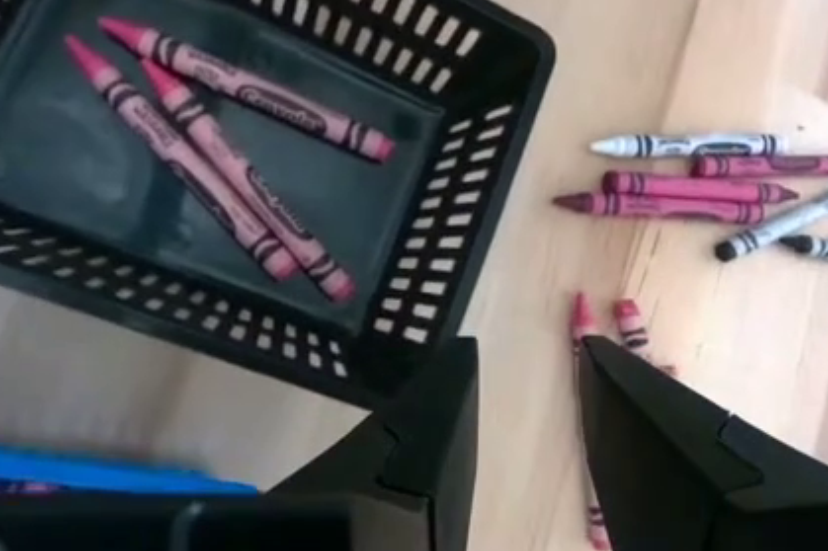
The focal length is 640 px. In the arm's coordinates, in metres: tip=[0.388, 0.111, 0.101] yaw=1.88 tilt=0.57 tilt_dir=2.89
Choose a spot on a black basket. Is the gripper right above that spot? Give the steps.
Black basket: at (6, 184)
Spot straight below the gripper: (424, 343)
Error right in the image ≈ -0.114 m
Error up in the image ≈ 0.043 m
Image right, in the arm's axes = (cos(yaw), sin(yaw)) = (cos(1.88), sin(1.88)) = (-0.304, 0.953)
Image up, in the arm's axes = (-sin(yaw), cos(yaw)) = (-0.953, -0.304)
Move = error right × image right + error up × image up = -0.114 × (-0.304, 0.953) + 0.043 × (-0.953, -0.304) = (-0.006, -0.122) m
Target = tip + move = (0.388, 0.111) + (-0.006, -0.122) = (0.382, -0.011) m
Distance to move = √((-0.006)² + (-0.122)²) = 0.122 m
Lined up (within 0.02 m)? 0.122 ≥ 0.02, so no
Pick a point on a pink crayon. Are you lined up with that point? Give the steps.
Pink crayon: at (639, 184)
Spot straight below the gripper: (424, 343)
Error right in the image ≈ 0.088 m
Error up in the image ≈ 0.057 m
Image right, in the arm's axes = (cos(yaw), sin(yaw)) = (cos(1.88), sin(1.88)) = (-0.304, 0.953)
Image up, in the arm's axes = (-sin(yaw), cos(yaw)) = (-0.953, -0.304)
Move = error right × image right + error up × image up = 0.088 × (-0.304, 0.953) + 0.057 × (-0.953, -0.304) = (-0.081, 0.067) m
Target = tip + move = (0.388, 0.111) + (-0.081, 0.067) = (0.307, 0.178) m
Distance to move = √((-0.081)² + 0.067²) = 0.105 m
Lined up (within 0.02 m)? 0.105 ≥ 0.02, so no
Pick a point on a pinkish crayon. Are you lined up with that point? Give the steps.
Pinkish crayon: at (176, 56)
Spot straight below the gripper: (424, 343)
Error right in the image ≈ -0.072 m
Error up in the image ≈ 0.084 m
Image right, in the arm's axes = (cos(yaw), sin(yaw)) = (cos(1.88), sin(1.88)) = (-0.304, 0.953)
Image up, in the arm's axes = (-sin(yaw), cos(yaw)) = (-0.953, -0.304)
Move = error right × image right + error up × image up = -0.072 × (-0.304, 0.953) + 0.084 × (-0.953, -0.304) = (-0.058, -0.094) m
Target = tip + move = (0.388, 0.111) + (-0.058, -0.094) = (0.330, 0.017) m
Distance to move = √((-0.058)² + (-0.094)²) = 0.110 m
Lined up (within 0.02 m)? 0.110 ≥ 0.02, so no
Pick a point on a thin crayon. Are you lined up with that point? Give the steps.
Thin crayon: at (190, 115)
Spot straight below the gripper: (424, 343)
Error right in the image ≈ -0.067 m
Error up in the image ≈ 0.067 m
Image right, in the arm's axes = (cos(yaw), sin(yaw)) = (cos(1.88), sin(1.88)) = (-0.304, 0.953)
Image up, in the arm's axes = (-sin(yaw), cos(yaw)) = (-0.953, -0.304)
Move = error right × image right + error up × image up = -0.067 × (-0.304, 0.953) + 0.067 × (-0.953, -0.304) = (-0.043, -0.084) m
Target = tip + move = (0.388, 0.111) + (-0.043, -0.084) = (0.345, 0.027) m
Distance to move = √((-0.043)² + (-0.084)²) = 0.094 m
Lined up (within 0.02 m)? 0.094 ≥ 0.02, so no
